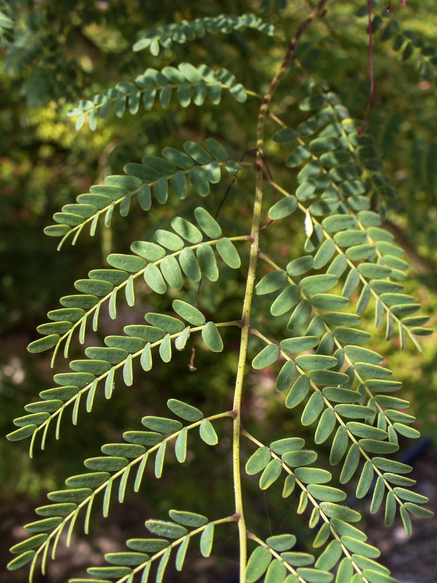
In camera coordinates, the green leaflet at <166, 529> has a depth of 12.2 inches.
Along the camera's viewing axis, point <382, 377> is 14.0 inches out.
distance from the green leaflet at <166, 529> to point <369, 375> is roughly 4.3 inches
